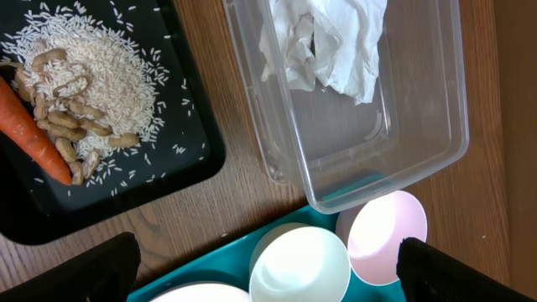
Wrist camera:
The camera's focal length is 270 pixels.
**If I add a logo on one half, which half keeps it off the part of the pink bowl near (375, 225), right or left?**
left

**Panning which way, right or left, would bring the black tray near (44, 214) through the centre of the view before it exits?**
left

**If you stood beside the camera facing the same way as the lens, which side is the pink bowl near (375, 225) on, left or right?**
right

